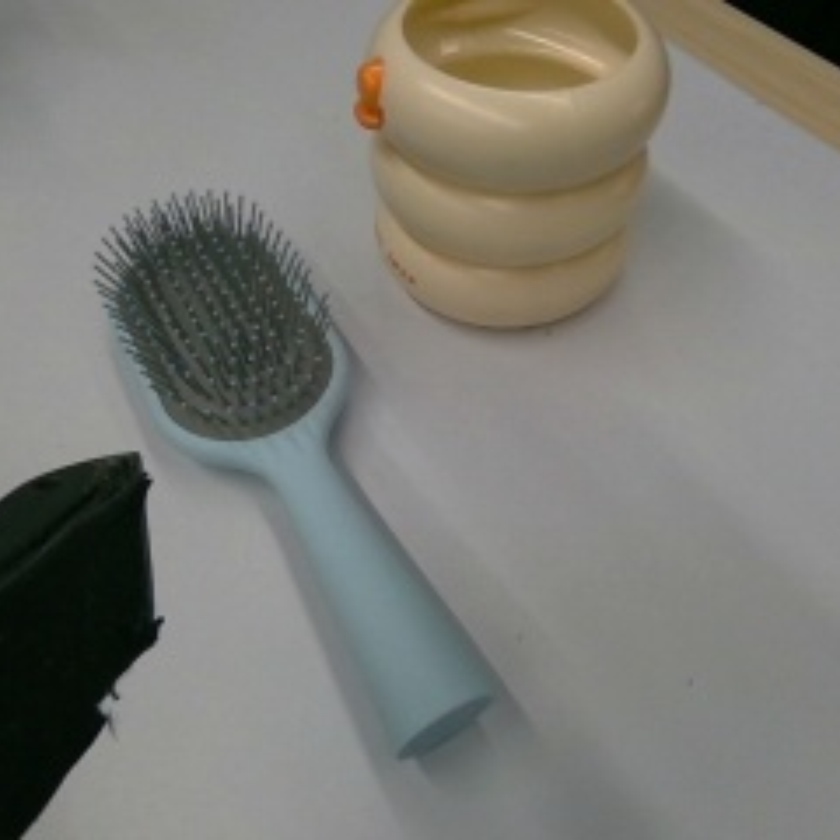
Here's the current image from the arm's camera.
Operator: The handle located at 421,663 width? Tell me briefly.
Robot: I'd put it at 2.7 cm.
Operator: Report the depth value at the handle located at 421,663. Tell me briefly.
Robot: Its depth is about 20.1 cm.
